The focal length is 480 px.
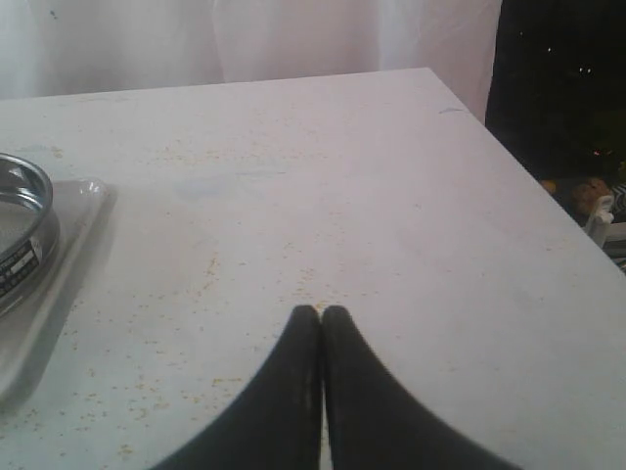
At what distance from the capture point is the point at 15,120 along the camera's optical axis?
618mm

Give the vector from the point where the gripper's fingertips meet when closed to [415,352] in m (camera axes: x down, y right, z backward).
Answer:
(0.054, 0.064, -0.188)

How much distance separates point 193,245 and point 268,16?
43.2cm

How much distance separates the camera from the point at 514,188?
0.456 m

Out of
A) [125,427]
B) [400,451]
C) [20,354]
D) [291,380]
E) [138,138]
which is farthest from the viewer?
[138,138]

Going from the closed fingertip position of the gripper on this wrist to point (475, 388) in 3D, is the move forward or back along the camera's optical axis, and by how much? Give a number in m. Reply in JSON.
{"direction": "forward", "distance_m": 0.166}

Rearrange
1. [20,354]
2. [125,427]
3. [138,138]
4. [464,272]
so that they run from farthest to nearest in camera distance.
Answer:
1. [138,138]
2. [464,272]
3. [20,354]
4. [125,427]

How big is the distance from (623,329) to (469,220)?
14.0 centimetres

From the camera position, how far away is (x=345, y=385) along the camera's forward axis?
81 millimetres

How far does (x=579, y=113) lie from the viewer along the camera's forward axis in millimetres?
1824

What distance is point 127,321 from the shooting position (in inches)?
13.29

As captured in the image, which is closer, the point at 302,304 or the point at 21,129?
the point at 302,304

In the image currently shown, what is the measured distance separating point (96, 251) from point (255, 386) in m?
0.361

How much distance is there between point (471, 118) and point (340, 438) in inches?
22.27

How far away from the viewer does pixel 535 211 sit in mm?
425

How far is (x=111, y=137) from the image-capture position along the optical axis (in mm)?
572

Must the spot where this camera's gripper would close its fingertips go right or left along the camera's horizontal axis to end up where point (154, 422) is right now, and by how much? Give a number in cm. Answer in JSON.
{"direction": "left", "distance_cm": 9.1}

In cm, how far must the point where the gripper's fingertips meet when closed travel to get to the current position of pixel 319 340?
2.3

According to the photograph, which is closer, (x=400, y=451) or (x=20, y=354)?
(x=400, y=451)

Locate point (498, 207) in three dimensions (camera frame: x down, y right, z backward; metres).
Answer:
(-0.006, 0.166, -0.432)

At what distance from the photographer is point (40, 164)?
525mm

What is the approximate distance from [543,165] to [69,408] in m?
1.950

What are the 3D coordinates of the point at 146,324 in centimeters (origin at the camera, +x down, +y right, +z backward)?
(7.6, -11.4, -33.5)

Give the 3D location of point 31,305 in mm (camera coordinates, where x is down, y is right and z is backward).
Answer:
(66, -199, -346)

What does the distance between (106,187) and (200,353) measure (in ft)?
0.795

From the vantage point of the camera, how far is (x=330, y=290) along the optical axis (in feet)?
1.165

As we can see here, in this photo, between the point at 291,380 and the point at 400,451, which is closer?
the point at 400,451
